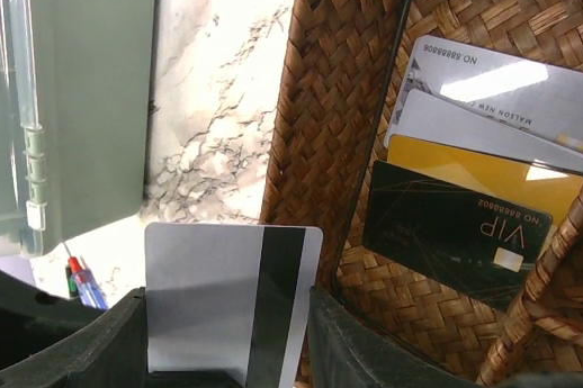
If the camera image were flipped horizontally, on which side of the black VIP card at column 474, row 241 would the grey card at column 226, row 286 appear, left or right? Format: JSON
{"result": "right"}
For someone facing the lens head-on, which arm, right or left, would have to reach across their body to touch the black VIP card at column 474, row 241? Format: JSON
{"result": "right"}
